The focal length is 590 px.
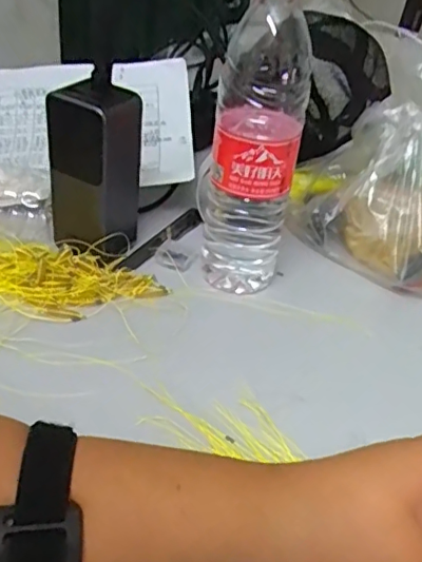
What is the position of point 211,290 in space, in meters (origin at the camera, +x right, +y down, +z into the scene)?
(0.000, 0.008, 0.475)

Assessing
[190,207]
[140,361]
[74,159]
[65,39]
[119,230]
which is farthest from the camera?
[65,39]

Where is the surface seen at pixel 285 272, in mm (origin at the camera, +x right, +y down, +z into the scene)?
(63, -6, 504)

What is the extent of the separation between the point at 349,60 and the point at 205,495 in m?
0.514

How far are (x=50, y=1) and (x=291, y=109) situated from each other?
4.106 ft

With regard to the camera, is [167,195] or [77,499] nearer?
[77,499]

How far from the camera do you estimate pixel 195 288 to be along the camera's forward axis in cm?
47.3

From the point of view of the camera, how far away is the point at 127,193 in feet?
1.530

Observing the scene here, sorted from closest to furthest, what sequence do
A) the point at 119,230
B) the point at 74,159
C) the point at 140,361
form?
the point at 140,361 < the point at 74,159 < the point at 119,230

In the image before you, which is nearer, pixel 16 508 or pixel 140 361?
pixel 16 508

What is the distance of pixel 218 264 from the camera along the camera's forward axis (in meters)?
0.494

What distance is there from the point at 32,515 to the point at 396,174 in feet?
1.272

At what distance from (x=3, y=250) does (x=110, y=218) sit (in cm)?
8.6

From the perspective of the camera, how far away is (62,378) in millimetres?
377

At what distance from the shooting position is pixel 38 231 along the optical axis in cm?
51.5

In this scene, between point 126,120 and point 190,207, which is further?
point 190,207

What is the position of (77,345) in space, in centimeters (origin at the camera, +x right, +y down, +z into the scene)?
(-9.2, 4.5, 40.4)

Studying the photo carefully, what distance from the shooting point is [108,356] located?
1.299ft

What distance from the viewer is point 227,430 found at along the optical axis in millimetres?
356

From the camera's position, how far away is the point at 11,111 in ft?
1.992

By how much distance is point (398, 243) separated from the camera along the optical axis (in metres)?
0.483

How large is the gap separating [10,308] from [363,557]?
297 millimetres

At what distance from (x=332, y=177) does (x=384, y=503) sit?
362 millimetres
